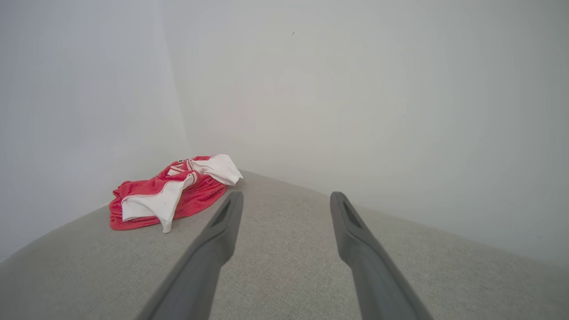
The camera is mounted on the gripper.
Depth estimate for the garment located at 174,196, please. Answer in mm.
389 mm.
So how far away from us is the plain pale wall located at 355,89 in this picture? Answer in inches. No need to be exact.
20 in.
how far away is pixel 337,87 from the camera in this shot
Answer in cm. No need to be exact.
52 cm.
